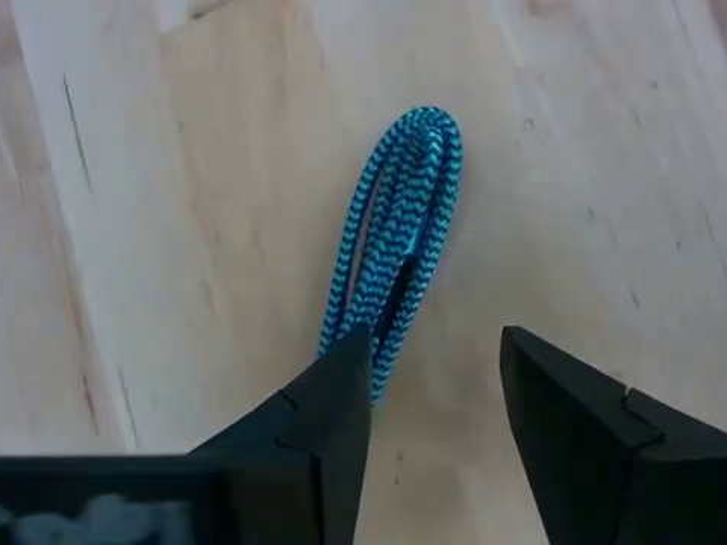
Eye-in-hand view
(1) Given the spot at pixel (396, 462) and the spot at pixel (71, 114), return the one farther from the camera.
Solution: The spot at pixel (71, 114)
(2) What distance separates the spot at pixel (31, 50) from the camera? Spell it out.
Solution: One hundred fifty-seven millimetres
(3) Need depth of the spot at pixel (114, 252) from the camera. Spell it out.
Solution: One hundred forty-seven millimetres
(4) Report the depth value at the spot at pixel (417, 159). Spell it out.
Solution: One hundred twelve millimetres
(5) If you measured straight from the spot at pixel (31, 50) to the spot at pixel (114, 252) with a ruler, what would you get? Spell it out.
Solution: Seventy millimetres
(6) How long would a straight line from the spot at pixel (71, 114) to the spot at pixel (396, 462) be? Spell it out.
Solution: One hundred thirty-seven millimetres
